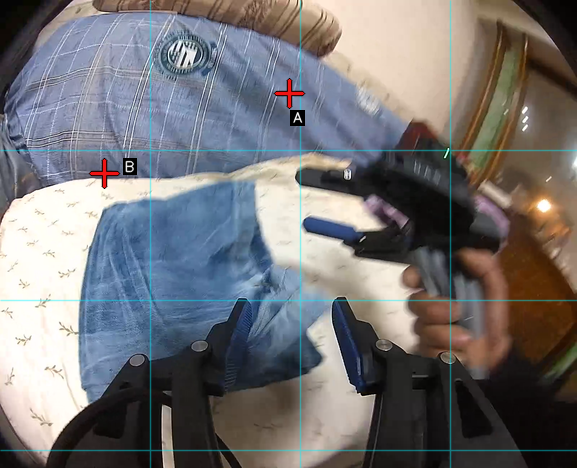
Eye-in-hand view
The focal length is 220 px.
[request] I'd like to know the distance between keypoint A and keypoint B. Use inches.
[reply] Approximately 21.7 inches
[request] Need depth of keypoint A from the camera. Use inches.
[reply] Approximately 21.4 inches
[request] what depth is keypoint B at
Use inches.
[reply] Approximately 15.1 inches
